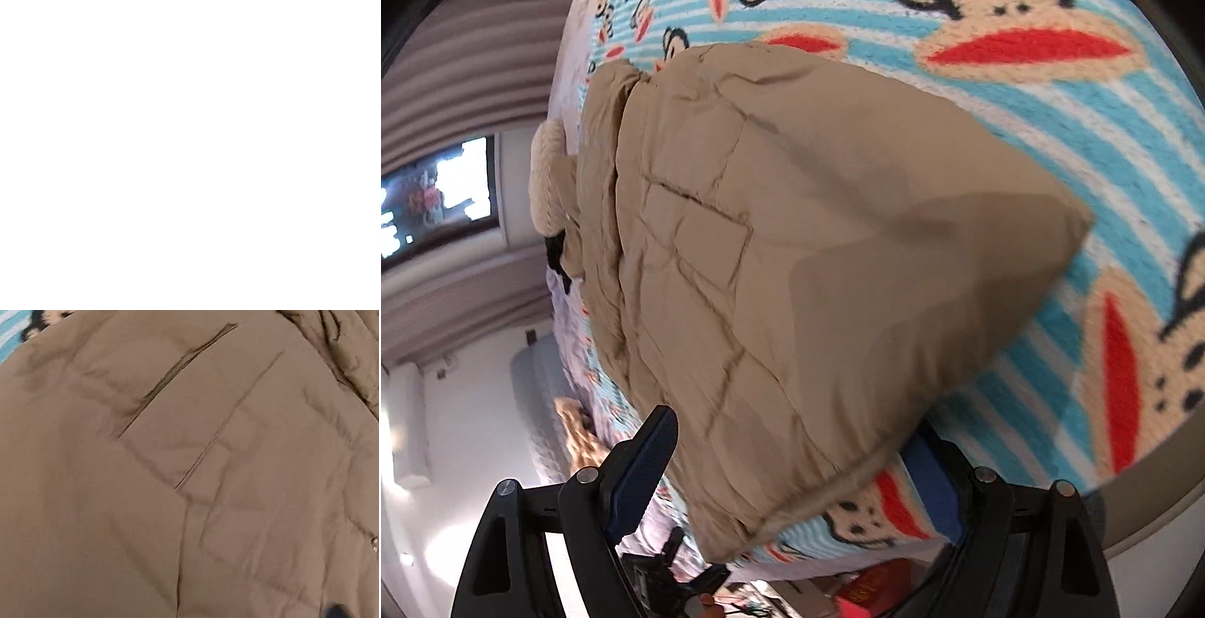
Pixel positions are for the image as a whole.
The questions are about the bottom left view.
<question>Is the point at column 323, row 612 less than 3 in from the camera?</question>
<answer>No.</answer>
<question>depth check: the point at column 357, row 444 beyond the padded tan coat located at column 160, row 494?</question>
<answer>Yes.</answer>
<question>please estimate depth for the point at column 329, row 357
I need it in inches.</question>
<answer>About 10.6 in.</answer>
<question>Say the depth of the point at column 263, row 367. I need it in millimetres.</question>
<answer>Estimated at 180 mm.</answer>
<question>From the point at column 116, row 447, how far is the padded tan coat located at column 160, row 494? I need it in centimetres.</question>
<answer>Straight line: 2.7 cm.</answer>
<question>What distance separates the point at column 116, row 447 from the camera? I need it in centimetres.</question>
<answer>Roughly 11.6 cm from the viewpoint.</answer>
